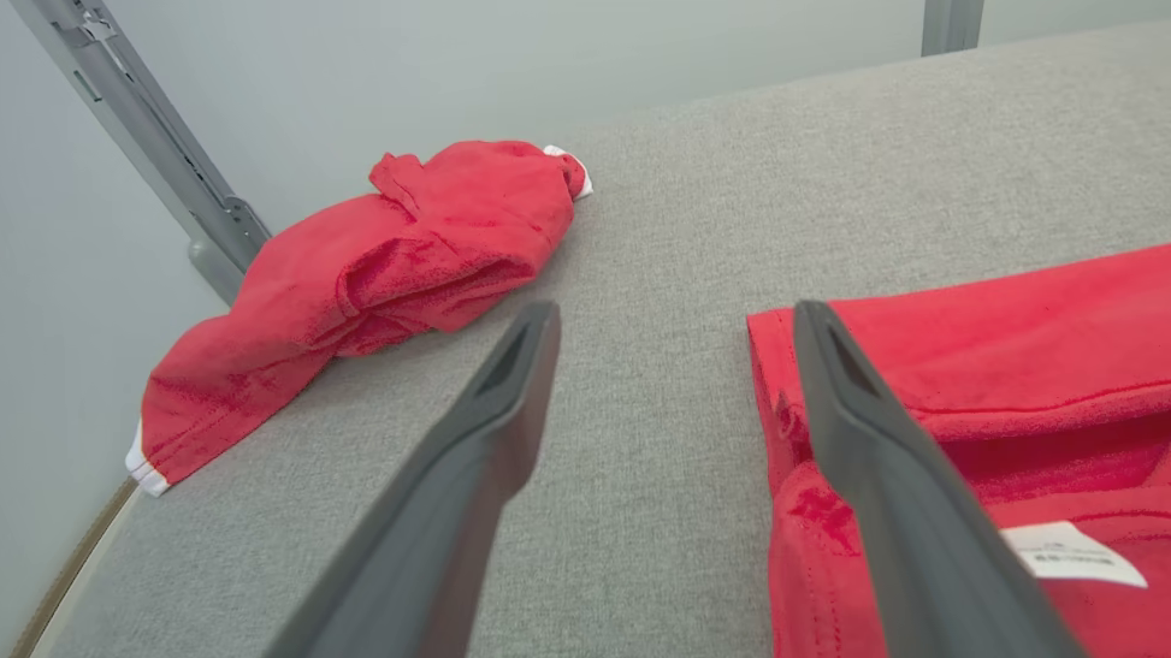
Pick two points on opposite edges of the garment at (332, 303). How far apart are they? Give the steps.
Physical size ≈ 25.5 cm
Edges: (134, 440), (558, 149)
Size in pixels = sqrt((558 - 134)^2 + (440 - 149)^2) = 514 px
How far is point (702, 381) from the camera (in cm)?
24.4
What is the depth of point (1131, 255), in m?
0.233
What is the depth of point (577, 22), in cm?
71.5
